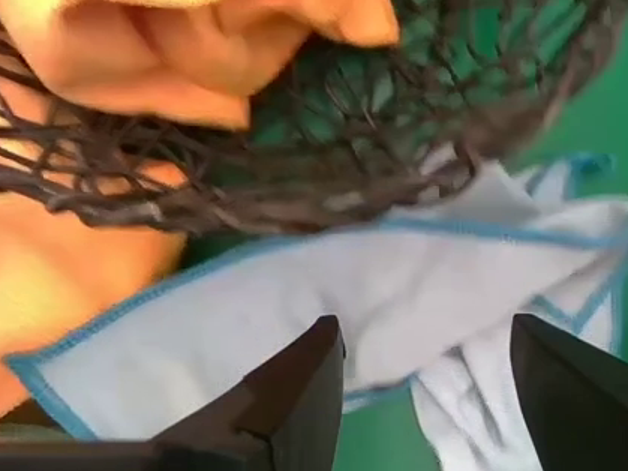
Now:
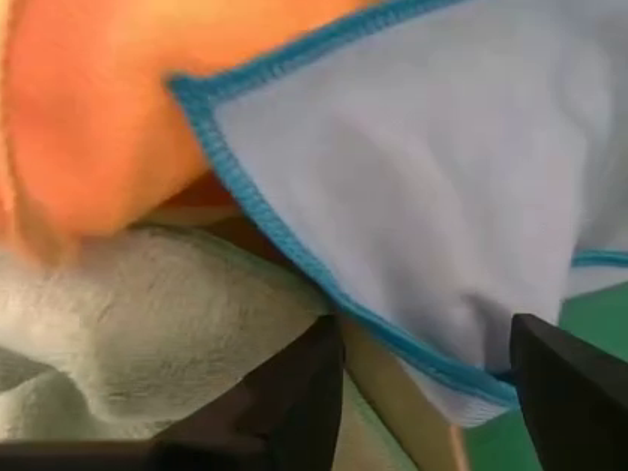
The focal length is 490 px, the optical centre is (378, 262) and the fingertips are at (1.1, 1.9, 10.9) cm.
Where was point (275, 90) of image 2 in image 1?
[81, 349]
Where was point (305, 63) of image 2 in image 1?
[101, 328]
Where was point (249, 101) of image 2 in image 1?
[62, 358]
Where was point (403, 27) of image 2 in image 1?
[174, 293]
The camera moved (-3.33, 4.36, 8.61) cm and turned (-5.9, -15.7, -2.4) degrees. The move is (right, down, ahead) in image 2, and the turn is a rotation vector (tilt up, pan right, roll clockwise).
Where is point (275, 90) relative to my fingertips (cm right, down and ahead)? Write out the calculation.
In image 1: (81, 349)
Lens distortion: small
With the camera's turn undone = (81, 349) rotated by (5.9, 15.7, 2.4) degrees = (242, 282)
Parallax in y = 282 - 90 = 192 px
Pixels from centre = 282 - 262 = 20 px
Depth = (focal length × move down - pixels from centre × move ahead) / parallax = (490 × 4.36 - 20 × 8.61) / 192 = (2136.4 - 172.2) / 192 = 1964.2 / 192 = 10.2 cm
Right of the camera = (x - centre x) × depth / focal length = (275 - 378) × 10.2 / 490 = -2.1 cm
Down from the camera = (y - centre y) × depth / focal length = (90 - 262) × 10.2 / 490 = -3.6 cm
From the fingertips = (right, down, depth) - fingertips = (-2.1, -3.6, 10.2) - (1.1, 1.9, 10.9) = (-3.2, -5.5, -0.7) cm
Between the fingers? no
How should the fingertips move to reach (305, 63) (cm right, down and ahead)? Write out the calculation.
In image 1: (101, 328)
Lens distortion: small
With the camera's turn undone = (101, 328) rotated by (5.9, 15.7, 2.4) degrees = (258, 265)
Parallax in y = 265 - 63 = 202 px
Pixels from centre = 265 - 262 = 3 px
Depth = (focal length × move down - pixels from centre × move ahead) / parallax = (490 × 4.36 - 3 × 8.61) / 202 = (2136.4 - 25.83) / 202 = 2110.57 / 202 = 10.4 cm
Right of the camera = (x - centre x) × depth / focal length = (305 - 378) × 10.4 / 490 = -1.5 cm
Down from the camera = (y - centre y) × depth / focal length = (63 - 262) × 10.4 / 490 = -4.2 cm
From the fingertips = (right, down, depth) - fingertips = (-1.5, -4.2, 10.4) - (1.1, 1.9, 10.9) = (-2.6, -6.1, -0.5) cm
Between the fingers? no
